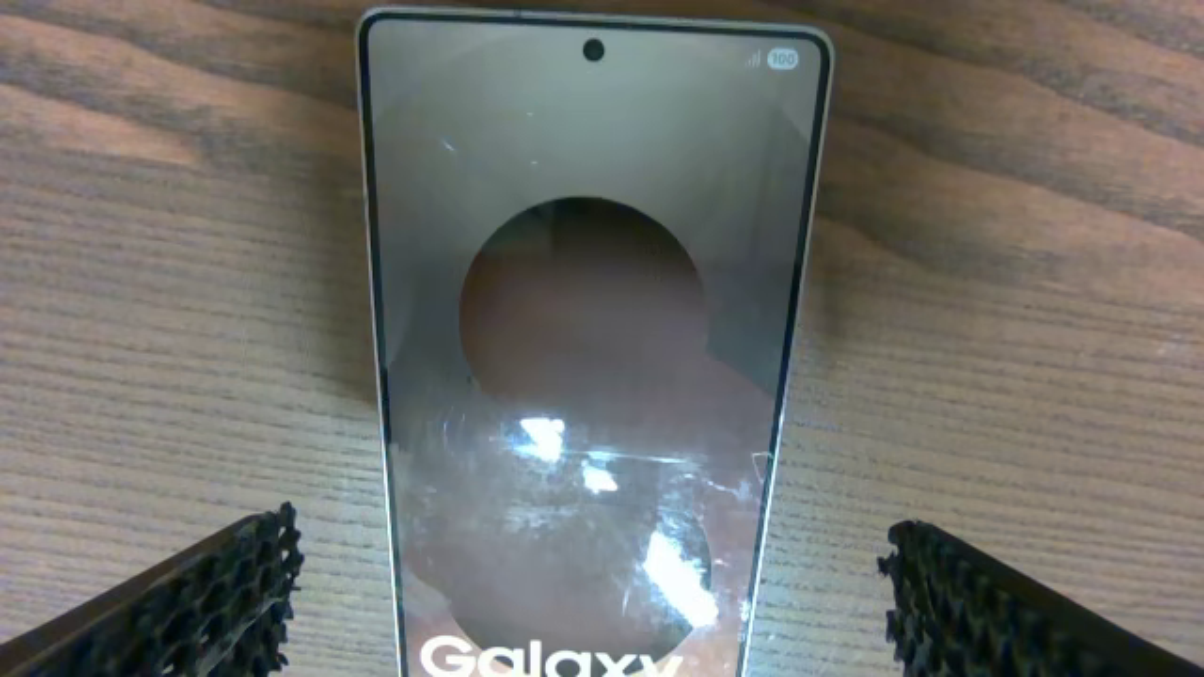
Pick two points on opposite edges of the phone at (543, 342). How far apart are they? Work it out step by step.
True span ≈ 7.5 cm
Edge pixels: (377, 342), (791, 342)
Span in the image = 791 - 377 = 414 px
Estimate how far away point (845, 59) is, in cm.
10.8
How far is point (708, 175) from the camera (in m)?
0.10
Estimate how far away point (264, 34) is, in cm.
10.5
